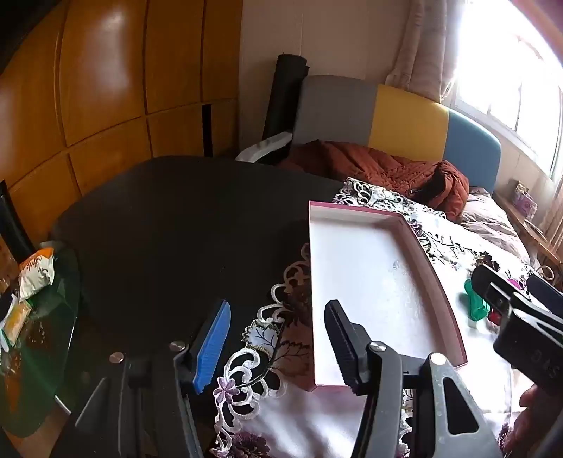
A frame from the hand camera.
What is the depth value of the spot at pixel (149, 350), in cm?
18.9cm.

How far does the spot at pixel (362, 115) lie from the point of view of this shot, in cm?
82.1cm.

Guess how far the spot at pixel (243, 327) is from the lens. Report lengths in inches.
8.9in.

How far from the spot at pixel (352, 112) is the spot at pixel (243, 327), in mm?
1022mm.

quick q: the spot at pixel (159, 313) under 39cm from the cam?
Yes.

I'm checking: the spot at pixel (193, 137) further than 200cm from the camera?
No.

